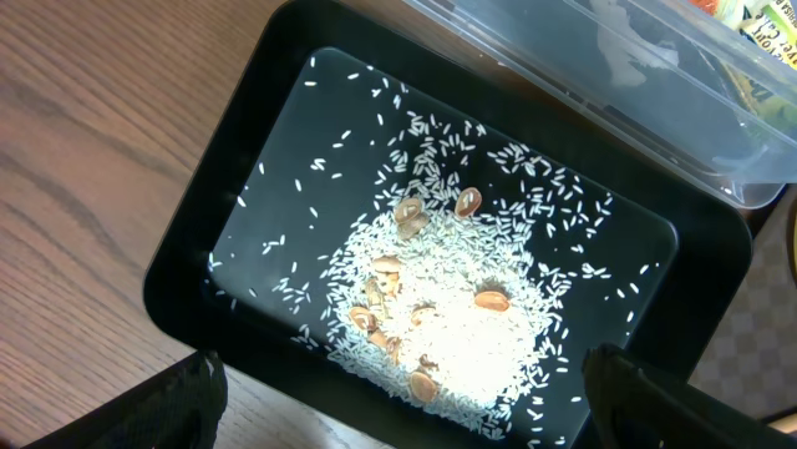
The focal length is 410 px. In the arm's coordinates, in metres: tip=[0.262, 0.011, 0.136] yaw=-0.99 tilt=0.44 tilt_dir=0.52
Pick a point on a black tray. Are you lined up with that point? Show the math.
Black tray: pixel (681, 317)
Where the gripper would land: (392, 278)
Gap right in the image ≈ 0.160 m
Gap up in the image ≈ -0.018 m
Image right, in the arm's axes = (cos(yaw), sin(yaw)) = (cos(-0.99), sin(-0.99)) = (0.549, -0.836)
Image up, in the arm's axes = (-sin(yaw), cos(yaw)) = (0.836, 0.549)
Move = gap right · image right + gap up · image up = 0.160 · (0.549, -0.836) + (-0.018) · (0.836, 0.549) = (0.073, -0.144) m
Goal = tip + move = (0.262, 0.011) + (0.073, -0.144) = (0.335, -0.133) m
Distance to move = √(0.073² + (-0.144)²) = 0.161 m
Lined up (within 0.02 m)? 0.161 ≥ 0.02, so no
